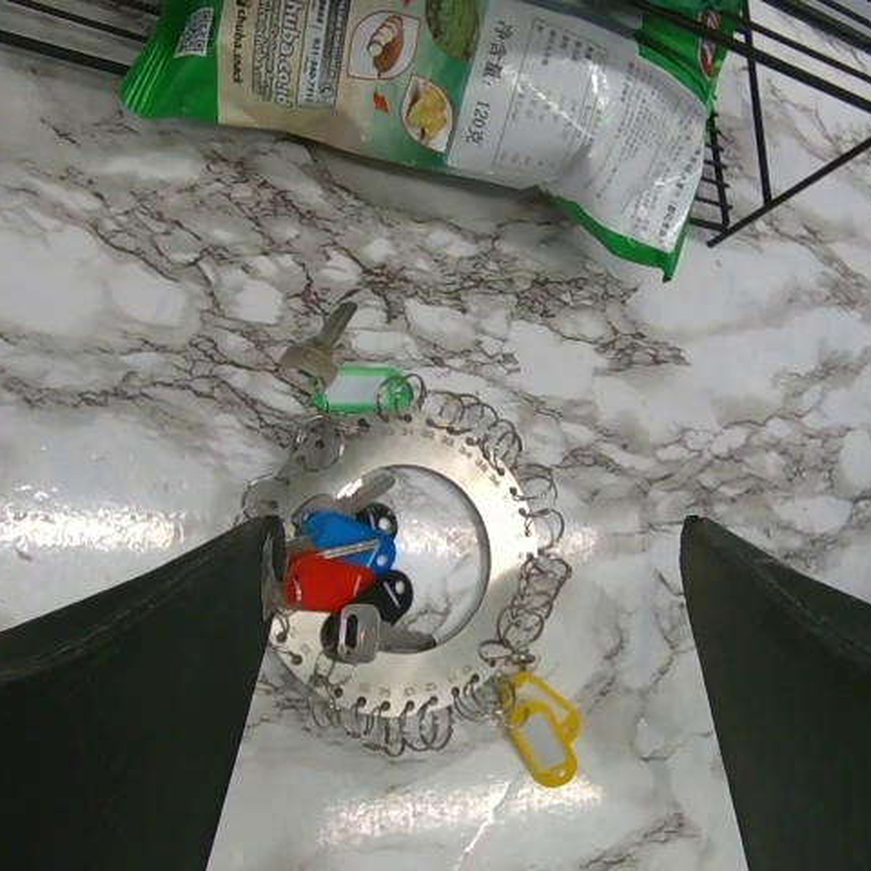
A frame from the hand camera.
Q1. Would moving the gripper rightward in the image take it from the red tag @ (320, 585) toward the yellow tag @ (550, 761)?
A1. yes

Q2. With y measured upward from the image's bottom edge, is the y of the blue tag @ (329, 530) less than the y of the yellow tag @ (550, 761)?
A2. no

Q3. Suppose the green snack bag @ (583, 107) gets bumped leftward in the photo. Does that move it toward the centre?
A3. yes

Q4. Which is safer from a crop that removes the top part of the photo, the blue tag @ (329, 530) or the yellow tag @ (550, 761)?
A4. the yellow tag

Q5. If a pointer landed on the blue tag @ (329, 530) when it was meant for the yellow tag @ (550, 761), which direction would correct it, right or left?
A5. right

